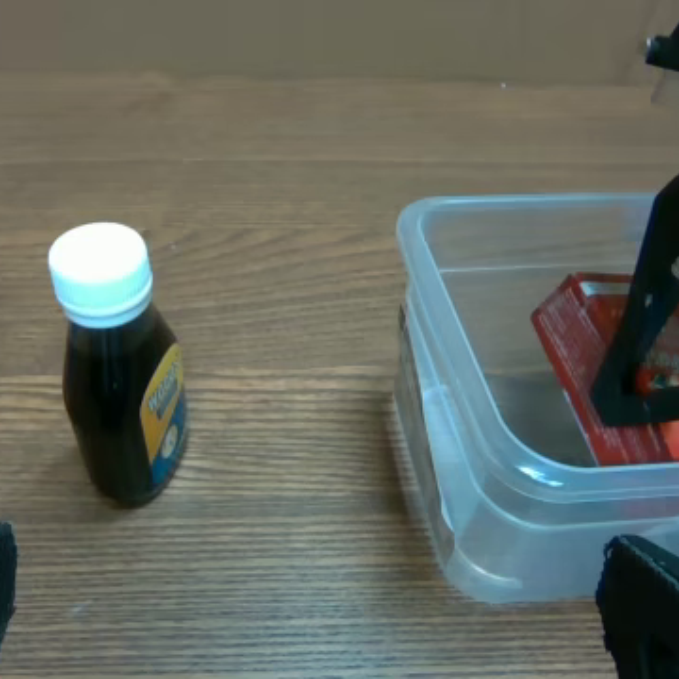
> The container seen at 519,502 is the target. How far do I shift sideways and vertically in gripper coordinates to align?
5.9 cm to the right / 4.0 cm down.
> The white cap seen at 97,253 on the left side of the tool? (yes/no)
Yes.
